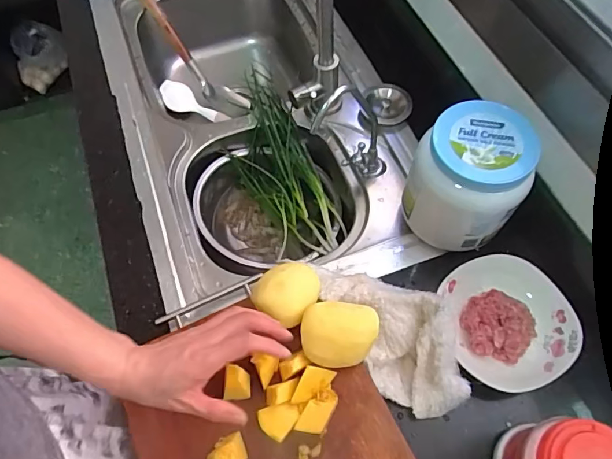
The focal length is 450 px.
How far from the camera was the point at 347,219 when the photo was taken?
30.10 inches

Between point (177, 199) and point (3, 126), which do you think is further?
point (3, 126)

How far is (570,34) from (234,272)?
0.537 meters

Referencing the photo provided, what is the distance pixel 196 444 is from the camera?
0.495m

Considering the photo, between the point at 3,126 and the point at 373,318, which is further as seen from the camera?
the point at 3,126

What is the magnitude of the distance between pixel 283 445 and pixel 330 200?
41.6cm

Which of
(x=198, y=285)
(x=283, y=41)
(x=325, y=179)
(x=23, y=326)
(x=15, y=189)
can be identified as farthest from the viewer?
(x=15, y=189)

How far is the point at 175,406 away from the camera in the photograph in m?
0.425

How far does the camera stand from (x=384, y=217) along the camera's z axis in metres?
0.685

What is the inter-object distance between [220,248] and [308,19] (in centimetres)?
51.9

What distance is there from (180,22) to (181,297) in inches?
28.97

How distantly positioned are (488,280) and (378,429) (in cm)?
24.4

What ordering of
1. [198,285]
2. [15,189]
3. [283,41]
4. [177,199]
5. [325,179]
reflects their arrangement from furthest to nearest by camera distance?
[15,189] → [283,41] → [325,179] → [177,199] → [198,285]

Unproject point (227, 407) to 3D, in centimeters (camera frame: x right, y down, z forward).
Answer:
(-7.5, 17.0, 42.9)

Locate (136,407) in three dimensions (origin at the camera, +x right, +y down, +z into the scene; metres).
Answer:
(-0.186, 0.196, 0.496)

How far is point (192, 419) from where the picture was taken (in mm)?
503

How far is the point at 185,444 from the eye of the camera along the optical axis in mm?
493

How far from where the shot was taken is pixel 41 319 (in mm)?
390

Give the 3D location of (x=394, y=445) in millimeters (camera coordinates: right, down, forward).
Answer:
(96, 236, 493)

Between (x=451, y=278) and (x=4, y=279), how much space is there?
0.493 metres

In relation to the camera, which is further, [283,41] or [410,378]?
[283,41]

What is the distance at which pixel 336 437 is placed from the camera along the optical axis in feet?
1.631

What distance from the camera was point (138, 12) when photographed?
3.004 ft
